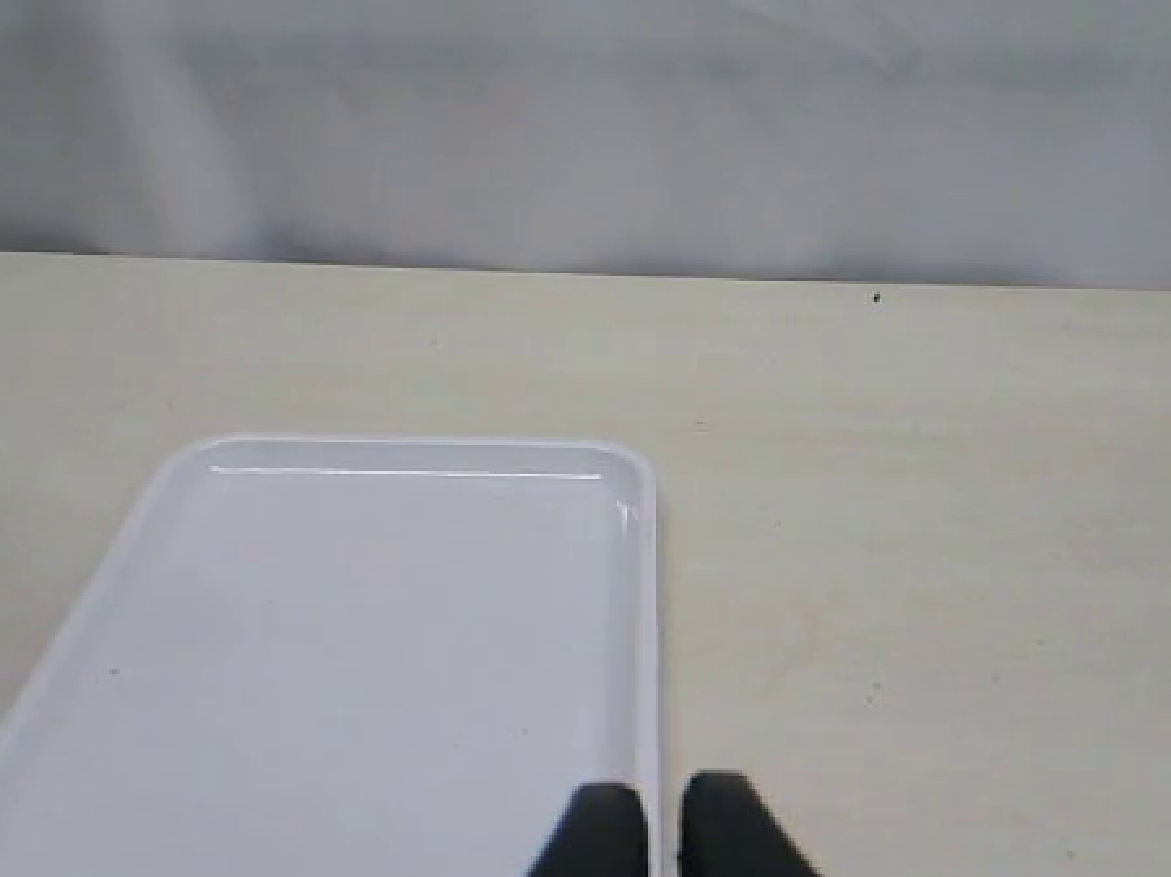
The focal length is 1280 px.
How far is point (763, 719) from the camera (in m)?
0.420
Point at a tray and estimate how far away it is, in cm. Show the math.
Pixel: (316, 714)
Endpoints: (16, 703), (656, 709)
Apparent span = √((656 - 16)² + (709 - 703)²) = 640 px
Physical span ≈ 20.0 cm
Distance from the camera = focal length × physical span / apparent span = 1280 × 20.0 / 640 = 40.0 cm
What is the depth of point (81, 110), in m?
0.701
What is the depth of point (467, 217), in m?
0.724
